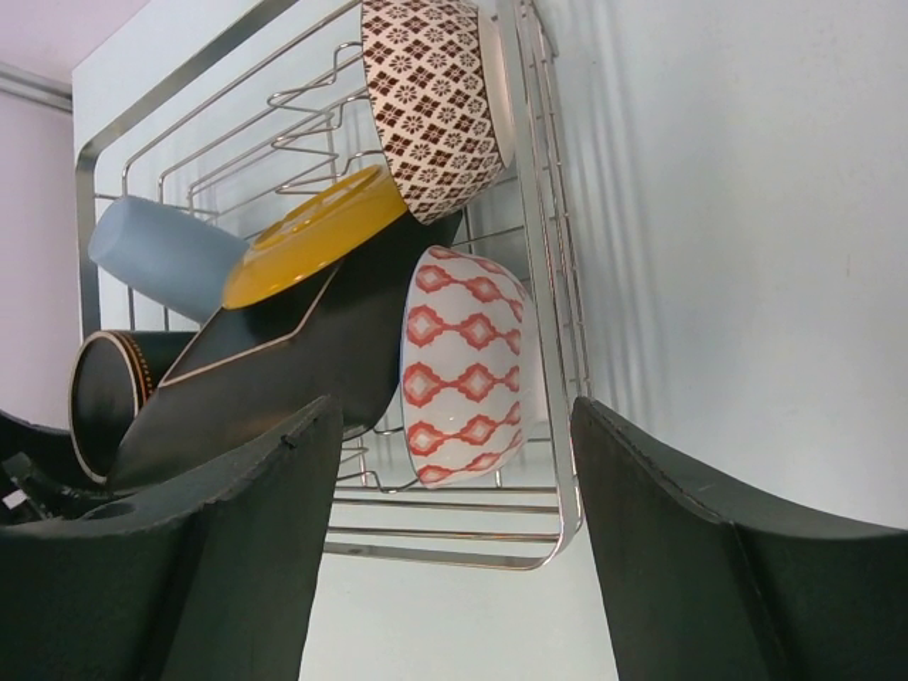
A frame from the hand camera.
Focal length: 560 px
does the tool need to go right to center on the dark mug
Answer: no
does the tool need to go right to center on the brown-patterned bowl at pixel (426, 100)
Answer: no
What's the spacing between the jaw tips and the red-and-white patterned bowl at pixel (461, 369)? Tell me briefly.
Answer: 72 millimeters in a straight line.
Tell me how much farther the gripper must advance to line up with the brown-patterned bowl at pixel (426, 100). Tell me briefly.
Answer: Looks like 160 millimeters.
